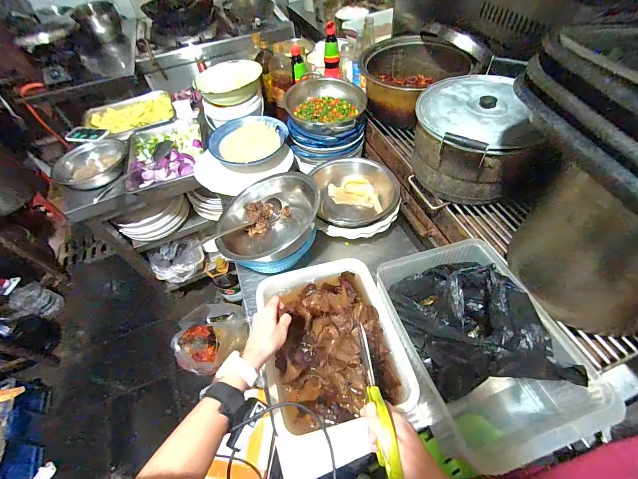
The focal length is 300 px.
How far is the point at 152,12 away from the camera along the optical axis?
2138 millimetres

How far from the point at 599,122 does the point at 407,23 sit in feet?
2.816

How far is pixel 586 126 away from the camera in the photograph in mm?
338

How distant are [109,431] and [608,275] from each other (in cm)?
201.8

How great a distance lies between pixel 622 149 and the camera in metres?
0.310

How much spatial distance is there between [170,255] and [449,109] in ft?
4.476

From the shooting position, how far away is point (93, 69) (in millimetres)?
2025

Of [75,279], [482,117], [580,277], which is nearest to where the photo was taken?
[580,277]

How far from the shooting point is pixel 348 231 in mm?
817

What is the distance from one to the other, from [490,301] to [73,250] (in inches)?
92.15

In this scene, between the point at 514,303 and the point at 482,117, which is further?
the point at 482,117

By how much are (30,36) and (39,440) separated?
201.5 cm

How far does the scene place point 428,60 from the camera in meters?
1.015

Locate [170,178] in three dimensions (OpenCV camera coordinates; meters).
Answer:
(-0.530, -0.217, 1.074)

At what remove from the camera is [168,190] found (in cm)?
124.9

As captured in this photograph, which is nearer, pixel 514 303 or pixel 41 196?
pixel 514 303

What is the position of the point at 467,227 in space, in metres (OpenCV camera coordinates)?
(0.366, -0.031, 0.741)

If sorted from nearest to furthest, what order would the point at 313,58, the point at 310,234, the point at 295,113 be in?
the point at 310,234, the point at 295,113, the point at 313,58

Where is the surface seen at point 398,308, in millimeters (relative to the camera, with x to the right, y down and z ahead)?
(150, 130, 565)

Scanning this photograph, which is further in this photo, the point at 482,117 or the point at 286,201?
the point at 286,201

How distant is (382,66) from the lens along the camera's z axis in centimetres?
105.9

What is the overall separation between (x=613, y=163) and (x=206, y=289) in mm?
1695

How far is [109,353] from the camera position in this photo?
1.641 m
